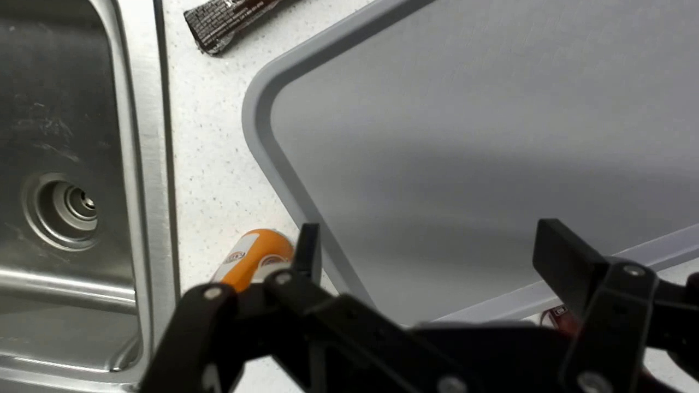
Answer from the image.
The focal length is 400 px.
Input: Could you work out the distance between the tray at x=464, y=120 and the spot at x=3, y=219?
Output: 24.8 inches
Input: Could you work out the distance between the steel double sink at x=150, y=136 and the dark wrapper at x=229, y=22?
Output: 5.2 inches
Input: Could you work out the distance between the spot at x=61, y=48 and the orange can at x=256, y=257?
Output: 14.3 inches
